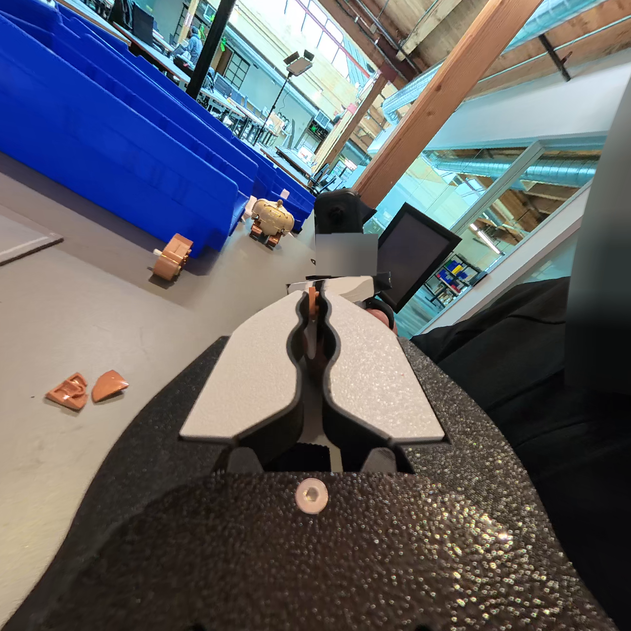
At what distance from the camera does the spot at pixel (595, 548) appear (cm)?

Roughly 16.5 centimeters.

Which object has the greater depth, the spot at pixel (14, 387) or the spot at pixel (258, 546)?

The spot at pixel (14, 387) is the more distant one.

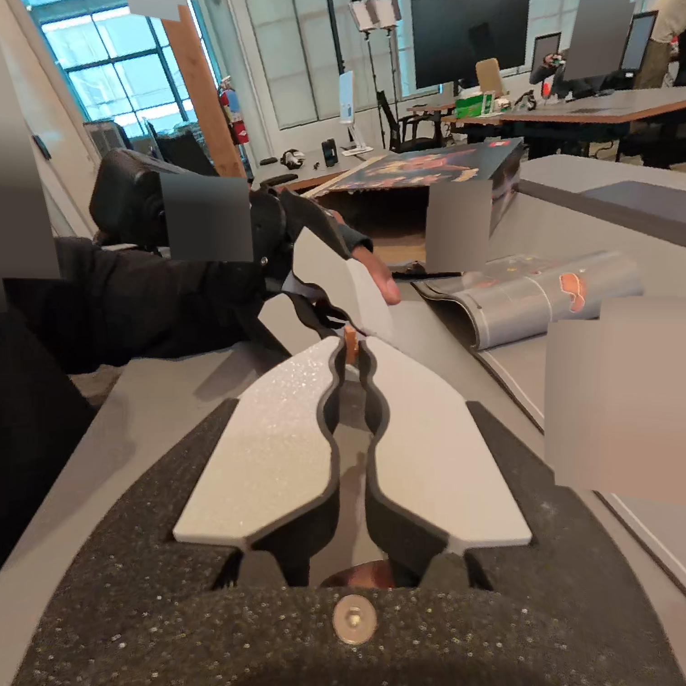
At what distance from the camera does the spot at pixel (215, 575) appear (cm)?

Roughly 5.6 centimeters.

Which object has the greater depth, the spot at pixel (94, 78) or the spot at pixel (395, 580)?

The spot at pixel (94, 78) is the more distant one.

